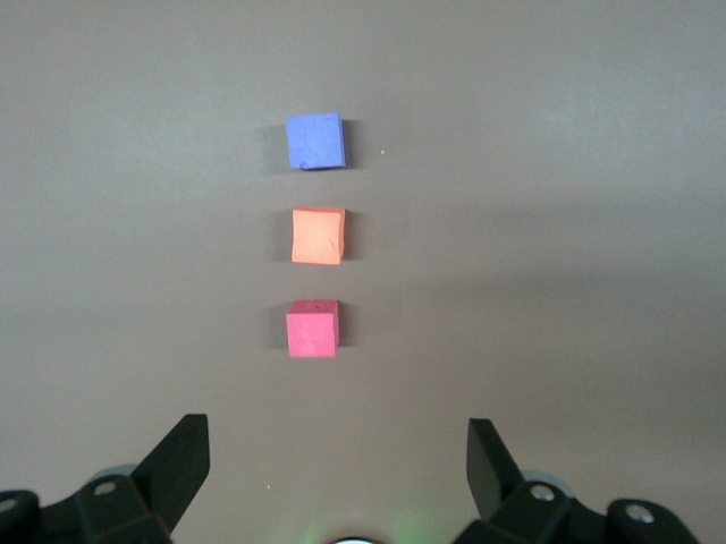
Quick one: depth of the pinkish-red cube at pixel column 311, row 317? Tell me briefly. Roughly 55.2cm from the viewpoint.
How far away from the viewer does the purple cube at pixel column 315, row 146 sit? Tell me briefly. About 50.3cm from the camera.
Does a 11cm opening suffice to grasp the orange block across its width? Yes
